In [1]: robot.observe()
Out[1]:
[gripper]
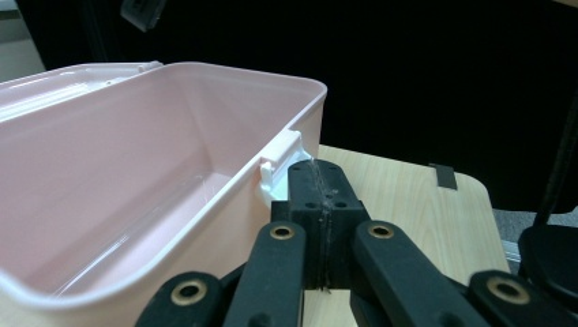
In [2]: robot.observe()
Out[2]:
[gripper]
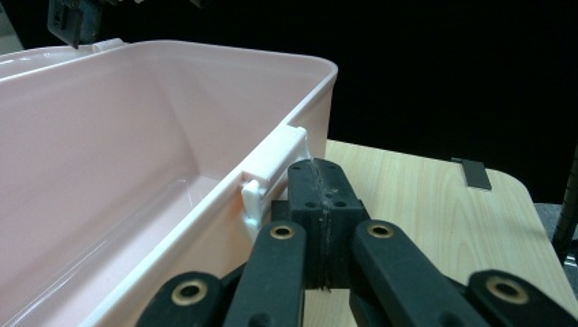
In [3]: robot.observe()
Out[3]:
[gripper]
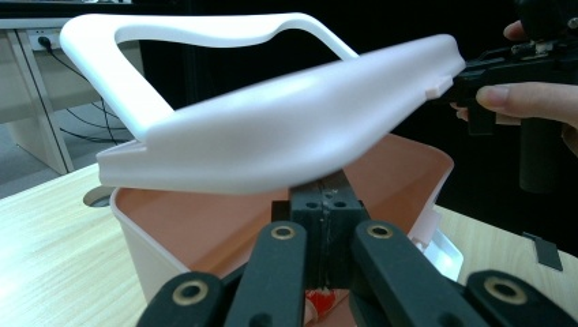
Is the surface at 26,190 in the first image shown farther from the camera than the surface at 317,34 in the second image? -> no
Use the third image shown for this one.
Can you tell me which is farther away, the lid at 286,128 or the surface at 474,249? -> surface at 474,249
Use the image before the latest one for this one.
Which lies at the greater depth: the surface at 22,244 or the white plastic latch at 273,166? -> surface at 22,244
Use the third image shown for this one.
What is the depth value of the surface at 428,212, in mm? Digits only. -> 177
